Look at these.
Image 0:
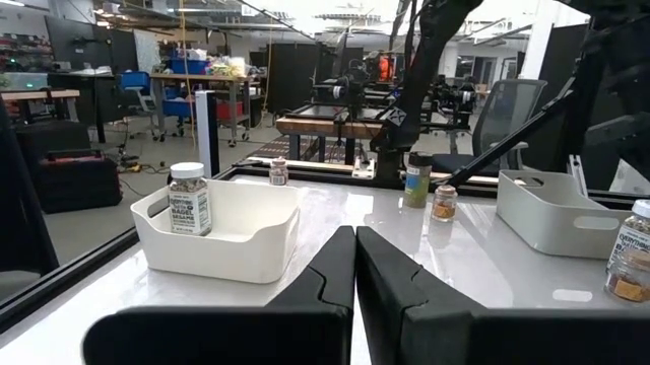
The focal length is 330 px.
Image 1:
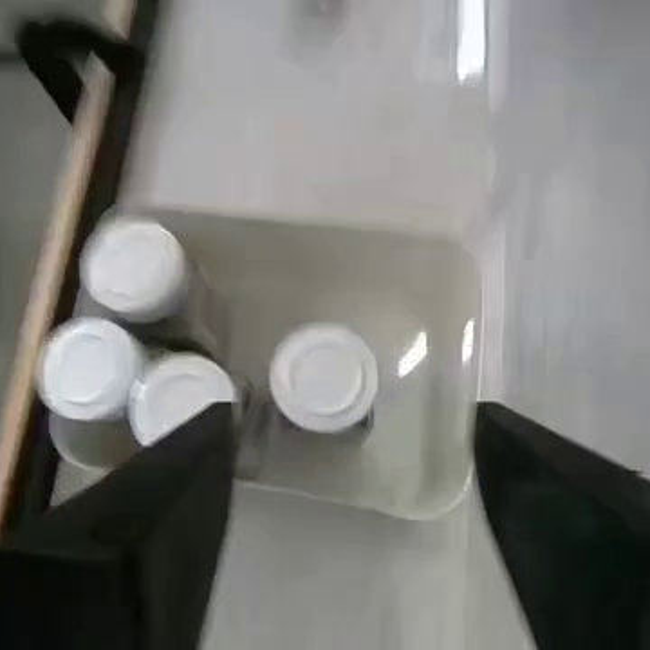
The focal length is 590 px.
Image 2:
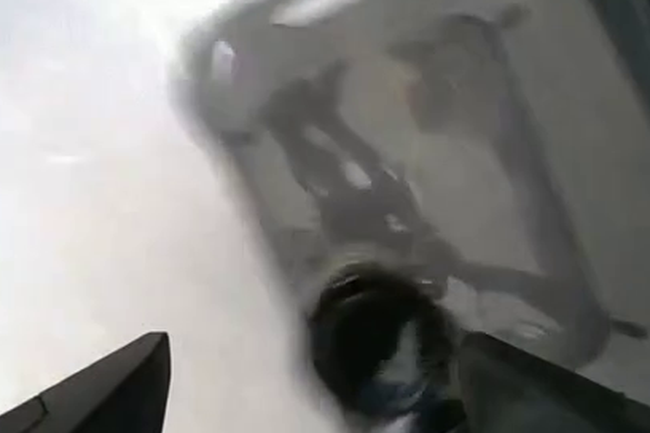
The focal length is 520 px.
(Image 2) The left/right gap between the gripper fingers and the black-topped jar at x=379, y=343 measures forty-one millimetres to the right.
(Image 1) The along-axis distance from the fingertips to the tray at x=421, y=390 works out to two hundred eight millimetres.
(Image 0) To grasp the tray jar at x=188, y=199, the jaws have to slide left.
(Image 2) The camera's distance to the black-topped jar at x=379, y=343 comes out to two hundred fifty millimetres.
